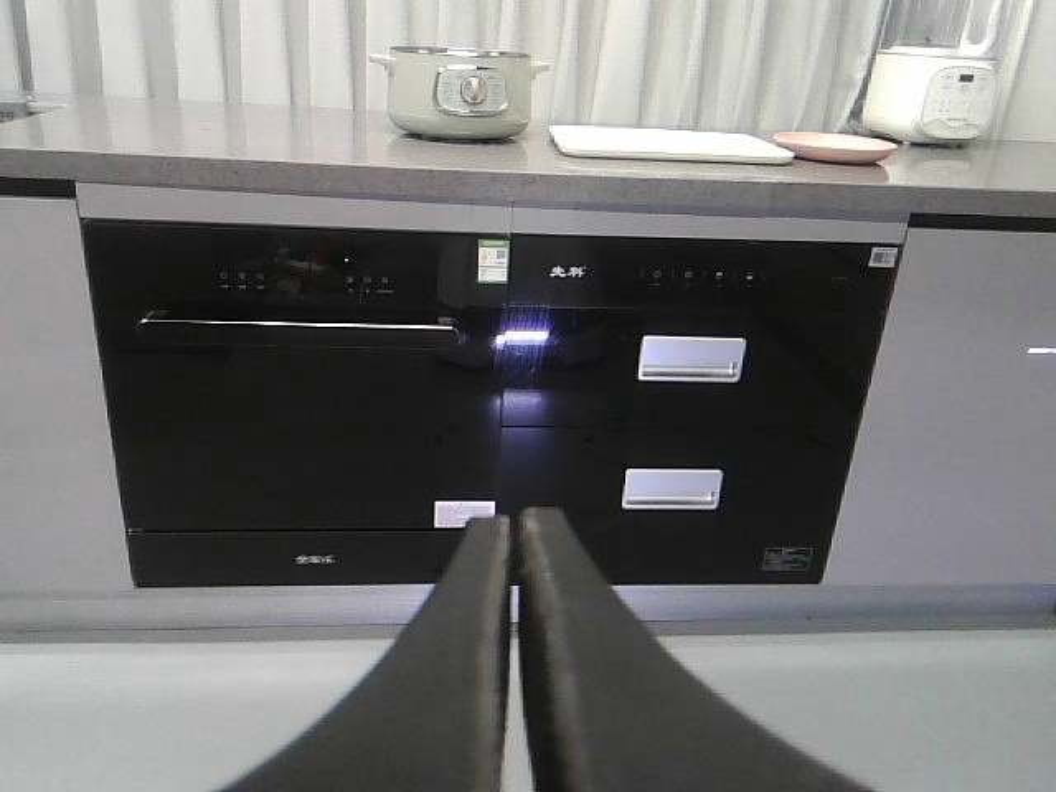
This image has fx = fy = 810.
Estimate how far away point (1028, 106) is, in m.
1.773
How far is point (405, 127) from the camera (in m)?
1.353
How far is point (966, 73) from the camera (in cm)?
154.0
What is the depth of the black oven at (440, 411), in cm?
127.0
